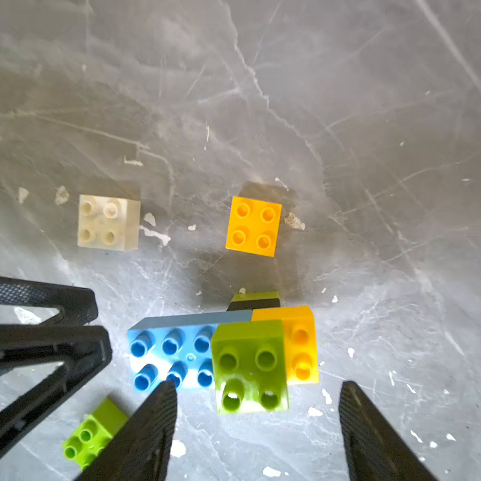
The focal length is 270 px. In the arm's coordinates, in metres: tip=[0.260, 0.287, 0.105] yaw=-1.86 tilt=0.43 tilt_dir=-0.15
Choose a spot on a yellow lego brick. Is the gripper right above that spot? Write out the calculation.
Yellow lego brick: pixel (255, 216)
Where the gripper would land: (258, 369)
Offset right in the image ≈ -0.005 m
Offset up in the image ≈ 0.063 m
Image right, in the arm's axes = (cos(yaw), sin(yaw)) = (cos(-1.86), sin(-1.86)) = (-0.285, -0.958)
Image up, in the arm's axes = (-sin(yaw), cos(yaw)) = (0.958, -0.285)
Move = offset right × image right + offset up × image up = -0.005 × (-0.285, -0.958) + 0.063 × (0.958, -0.285) = (0.062, -0.013) m
New position = tip + move = (0.260, 0.287) + (0.062, -0.013) = (0.322, 0.274) m
Distance to move = √(0.062² + (-0.013)²) = 0.063 m
Lined up (within 0.02 m)? 0.063 ≥ 0.02, so no
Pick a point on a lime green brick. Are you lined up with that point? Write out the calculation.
Lime green brick: pixel (247, 344)
Where the gripper would land: (258, 369)
Offset right in the image ≈ -0.005 m
Offset up in the image ≈ 0.010 m
Image right, in the arm's axes = (cos(yaw), sin(yaw)) = (cos(-1.86), sin(-1.86)) = (-0.285, -0.958)
Image up, in the arm's axes = (-sin(yaw), cos(yaw)) = (0.958, -0.285)
Move = offset right × image right + offset up × image up = -0.005 × (-0.285, -0.958) + 0.010 × (0.958, -0.285) = (0.011, 0.002) m
New position = tip + move = (0.260, 0.287) + (0.011, 0.002) = (0.271, 0.289) m
Distance to move = √(0.011² + 0.002²) = 0.011 m
Lined up (within 0.02 m)? 0.011 < 0.02, so yes
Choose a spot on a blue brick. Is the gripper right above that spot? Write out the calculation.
Blue brick: pixel (170, 341)
Where the gripper would land: (258, 369)
Offset right in the image ≈ -0.046 m
Offset up in the image ≈ 0.002 m
Image right, in the arm's axes = (cos(yaw), sin(yaw)) = (cos(-1.86), sin(-1.86)) = (-0.285, -0.958)
Image up, in the arm's axes = (-sin(yaw), cos(yaw)) = (0.958, -0.285)
Move = offset right × image right + offset up × image up = -0.046 × (-0.285, -0.958) + 0.002 × (0.958, -0.285) = (0.015, 0.043) m
New position = tip + move = (0.260, 0.287) + (0.015, 0.043) = (0.275, 0.330) m
Distance to move = √(0.015² + 0.043²) = 0.046 m
Lined up (within 0.02 m)? 0.046 ≥ 0.02, so no
